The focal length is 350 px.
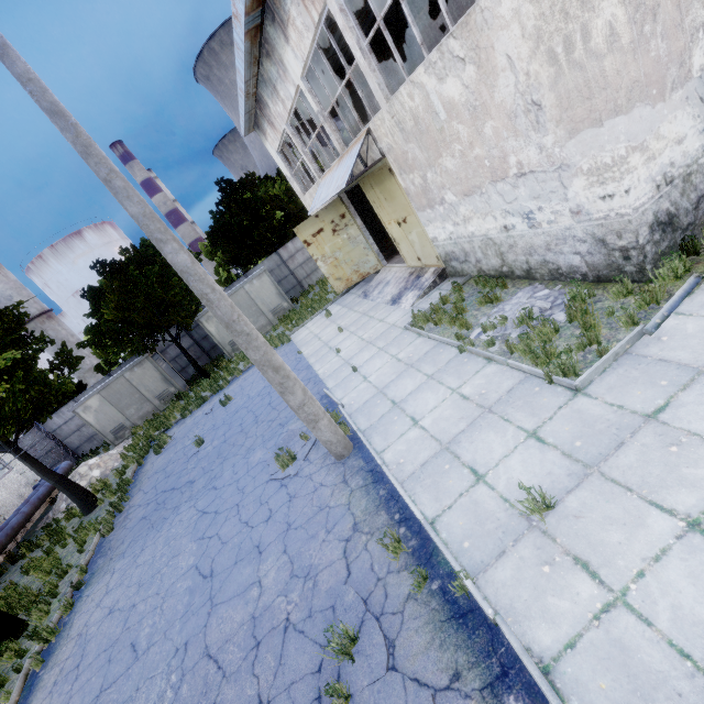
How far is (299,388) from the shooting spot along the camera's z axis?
6.87m

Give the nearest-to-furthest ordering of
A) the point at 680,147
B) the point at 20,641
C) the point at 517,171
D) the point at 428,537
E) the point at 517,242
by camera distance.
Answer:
the point at 428,537 → the point at 680,147 → the point at 517,171 → the point at 517,242 → the point at 20,641

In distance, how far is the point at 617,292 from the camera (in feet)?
20.9

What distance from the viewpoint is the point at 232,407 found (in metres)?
14.8

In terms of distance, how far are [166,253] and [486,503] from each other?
6.13 meters

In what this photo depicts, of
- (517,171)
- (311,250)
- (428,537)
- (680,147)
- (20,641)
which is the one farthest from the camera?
(311,250)

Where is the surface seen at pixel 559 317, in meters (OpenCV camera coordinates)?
(4.15, -0.69, 7.04)

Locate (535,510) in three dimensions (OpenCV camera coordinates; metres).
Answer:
(2.13, 1.85, 4.10)

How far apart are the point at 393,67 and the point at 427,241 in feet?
53.7

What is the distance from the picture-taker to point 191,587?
695cm

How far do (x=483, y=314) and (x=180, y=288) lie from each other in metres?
17.3

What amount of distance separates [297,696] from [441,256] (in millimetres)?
11220

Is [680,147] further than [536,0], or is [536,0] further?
[680,147]

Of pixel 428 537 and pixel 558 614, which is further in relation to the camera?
pixel 428 537

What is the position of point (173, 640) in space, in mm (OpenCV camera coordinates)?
(-3102, 5012, 6109)

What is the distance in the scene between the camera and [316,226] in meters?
16.9

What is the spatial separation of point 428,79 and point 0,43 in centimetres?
705

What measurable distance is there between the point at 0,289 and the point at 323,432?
76.3m

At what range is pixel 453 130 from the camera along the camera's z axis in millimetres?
7773

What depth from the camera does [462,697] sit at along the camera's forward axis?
3350 millimetres

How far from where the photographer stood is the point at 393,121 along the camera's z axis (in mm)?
9312

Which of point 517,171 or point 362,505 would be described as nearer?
point 362,505

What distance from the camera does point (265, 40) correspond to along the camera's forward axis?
39.9 feet
